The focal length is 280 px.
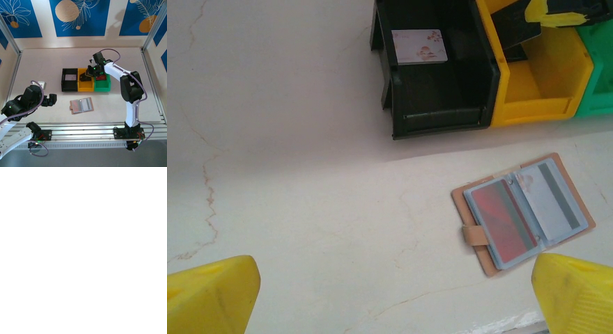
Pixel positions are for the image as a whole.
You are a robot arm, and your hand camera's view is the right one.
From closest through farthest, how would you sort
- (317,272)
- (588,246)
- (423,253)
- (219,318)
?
1. (219,318)
2. (317,272)
3. (423,253)
4. (588,246)

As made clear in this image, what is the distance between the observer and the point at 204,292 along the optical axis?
70 mm

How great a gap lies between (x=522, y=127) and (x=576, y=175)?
94 millimetres

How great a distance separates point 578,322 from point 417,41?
370 millimetres

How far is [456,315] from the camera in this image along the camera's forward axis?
0.29m

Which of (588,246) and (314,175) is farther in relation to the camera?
(588,246)

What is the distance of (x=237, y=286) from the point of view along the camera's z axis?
0.08 m

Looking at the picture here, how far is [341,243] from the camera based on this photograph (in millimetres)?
295

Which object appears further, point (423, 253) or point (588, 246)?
point (588, 246)

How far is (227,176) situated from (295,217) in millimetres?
88

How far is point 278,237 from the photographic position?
0.29 m

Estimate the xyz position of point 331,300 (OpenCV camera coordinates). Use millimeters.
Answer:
(-60, 137, 278)

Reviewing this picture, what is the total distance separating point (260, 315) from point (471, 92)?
1.104 ft

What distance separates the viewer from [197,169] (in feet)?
0.97

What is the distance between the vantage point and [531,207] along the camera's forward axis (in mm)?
326

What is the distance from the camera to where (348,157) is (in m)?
0.32

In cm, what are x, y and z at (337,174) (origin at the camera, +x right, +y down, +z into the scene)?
(-6.1, 1.0, 31.6)
